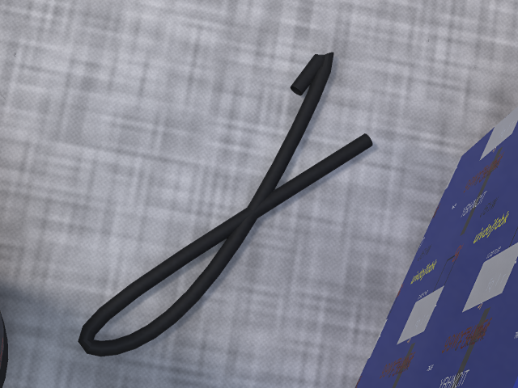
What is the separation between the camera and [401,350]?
1.536 ft

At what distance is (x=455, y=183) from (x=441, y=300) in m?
0.103

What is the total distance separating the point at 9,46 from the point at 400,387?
0.227 meters

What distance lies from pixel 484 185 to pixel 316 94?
0.105 metres

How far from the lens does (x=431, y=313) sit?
17.67 inches

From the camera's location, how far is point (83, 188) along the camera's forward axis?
0.529m

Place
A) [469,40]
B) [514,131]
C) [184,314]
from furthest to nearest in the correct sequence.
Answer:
[469,40], [184,314], [514,131]

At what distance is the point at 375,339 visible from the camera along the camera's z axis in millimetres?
532

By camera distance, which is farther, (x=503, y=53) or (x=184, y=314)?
(x=503, y=53)

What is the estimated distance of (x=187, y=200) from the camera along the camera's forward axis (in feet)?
1.754

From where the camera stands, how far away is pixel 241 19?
1.831 ft

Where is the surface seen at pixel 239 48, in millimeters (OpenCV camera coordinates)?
(-9, -64, 555)

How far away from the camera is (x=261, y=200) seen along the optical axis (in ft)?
1.749

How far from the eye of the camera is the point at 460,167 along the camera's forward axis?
0.541 meters

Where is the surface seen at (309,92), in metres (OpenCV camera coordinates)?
(0.022, -0.044, 0.549)

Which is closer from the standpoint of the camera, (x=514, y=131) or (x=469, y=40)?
(x=514, y=131)

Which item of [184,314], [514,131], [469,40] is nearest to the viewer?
[514,131]

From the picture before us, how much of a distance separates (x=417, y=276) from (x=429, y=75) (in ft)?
0.333

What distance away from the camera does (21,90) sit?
0.535m

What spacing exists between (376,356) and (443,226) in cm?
5.9

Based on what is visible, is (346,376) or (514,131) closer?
(514,131)

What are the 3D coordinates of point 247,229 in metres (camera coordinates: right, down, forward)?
(-0.005, 0.015, 0.530)

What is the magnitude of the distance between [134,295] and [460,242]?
0.137m
